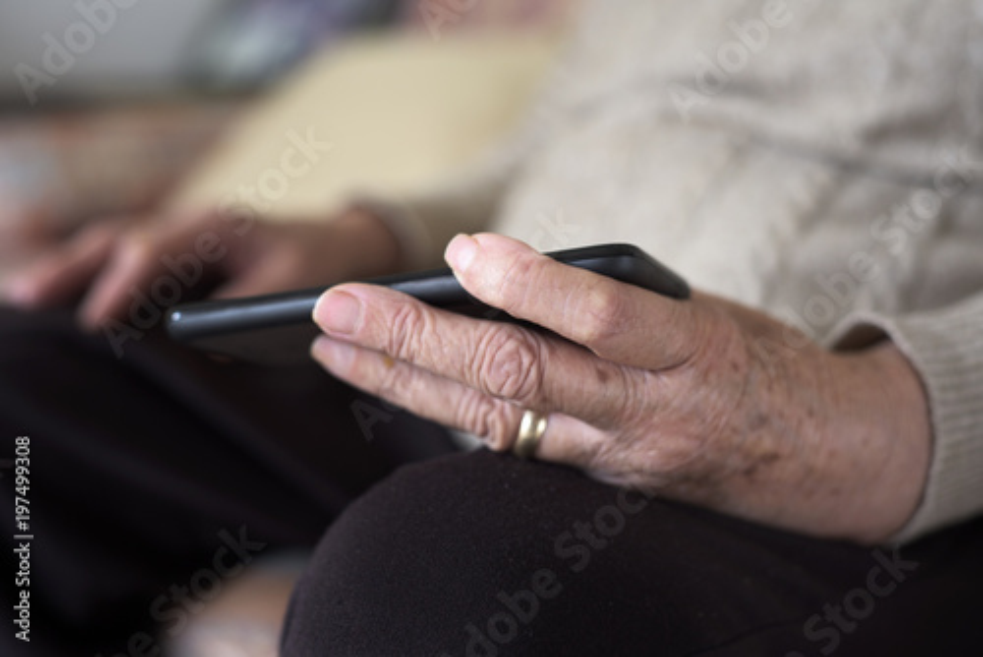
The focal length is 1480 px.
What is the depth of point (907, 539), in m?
0.43
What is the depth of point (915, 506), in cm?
42.3
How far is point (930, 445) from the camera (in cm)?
41.8
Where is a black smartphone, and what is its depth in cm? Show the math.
Pixel: (435, 288)
Edges: (172, 335), (679, 276)
Apparent span = sqrt((679 - 172)^2 + (335 - 276)^2) = 510 px
Real span: about 13.5 cm
Distance from the camera = focal length * real span / apparent span = 1480 * 13.5 / 510 = 39.2 cm
